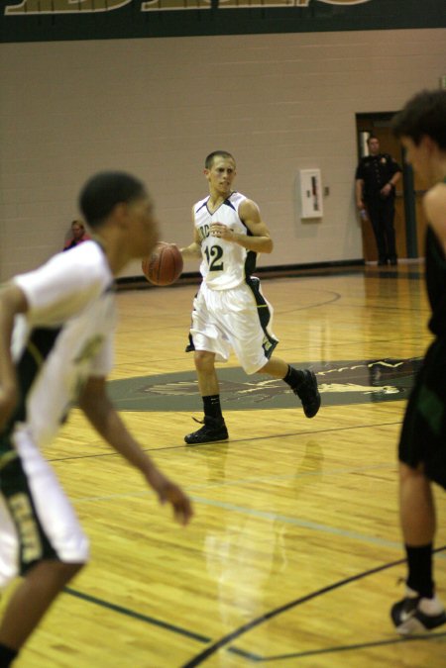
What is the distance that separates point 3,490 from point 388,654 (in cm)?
156

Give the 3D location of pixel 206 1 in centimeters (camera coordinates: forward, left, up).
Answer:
(3206, 27, 546)

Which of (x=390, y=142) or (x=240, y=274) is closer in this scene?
(x=240, y=274)

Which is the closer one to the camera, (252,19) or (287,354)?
(287,354)

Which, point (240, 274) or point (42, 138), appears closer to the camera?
point (240, 274)

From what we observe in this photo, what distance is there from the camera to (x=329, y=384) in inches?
579

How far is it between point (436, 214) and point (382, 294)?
20.7m

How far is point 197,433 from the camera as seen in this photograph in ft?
38.3

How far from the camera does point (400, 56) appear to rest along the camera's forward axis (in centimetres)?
3456

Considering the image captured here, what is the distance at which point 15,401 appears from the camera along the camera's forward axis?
4.38 meters

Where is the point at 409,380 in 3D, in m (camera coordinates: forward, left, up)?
(14.49, -1.39, -0.35)

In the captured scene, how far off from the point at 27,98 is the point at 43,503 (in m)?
26.3

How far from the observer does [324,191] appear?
34272 millimetres

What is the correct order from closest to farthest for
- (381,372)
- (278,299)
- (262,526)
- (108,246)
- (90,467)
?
(108,246) < (262,526) < (90,467) < (381,372) < (278,299)

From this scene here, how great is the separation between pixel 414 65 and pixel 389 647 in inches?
1167

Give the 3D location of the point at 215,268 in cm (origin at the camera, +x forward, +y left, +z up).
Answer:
(1194, 5, 40)

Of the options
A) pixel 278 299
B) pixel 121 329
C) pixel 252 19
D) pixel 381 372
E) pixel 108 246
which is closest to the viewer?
pixel 108 246

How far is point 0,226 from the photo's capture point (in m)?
30.3

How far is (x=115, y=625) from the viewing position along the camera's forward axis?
638cm

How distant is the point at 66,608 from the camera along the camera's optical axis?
6760mm

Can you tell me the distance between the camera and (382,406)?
1311cm

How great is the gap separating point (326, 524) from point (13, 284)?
3.98 meters

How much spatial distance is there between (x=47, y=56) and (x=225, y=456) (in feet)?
67.0
